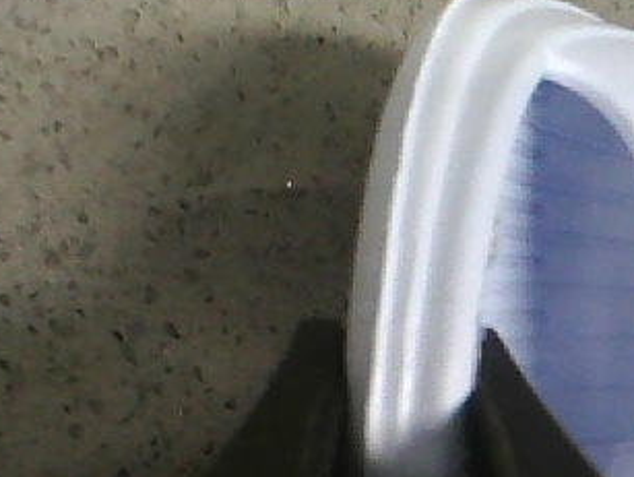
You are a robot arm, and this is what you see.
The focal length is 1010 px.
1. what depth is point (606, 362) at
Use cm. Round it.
17 centimetres.
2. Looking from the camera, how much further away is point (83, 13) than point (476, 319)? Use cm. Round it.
Point (83, 13) sits 9 centimetres further back.
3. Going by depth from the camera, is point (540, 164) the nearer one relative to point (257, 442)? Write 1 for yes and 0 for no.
0
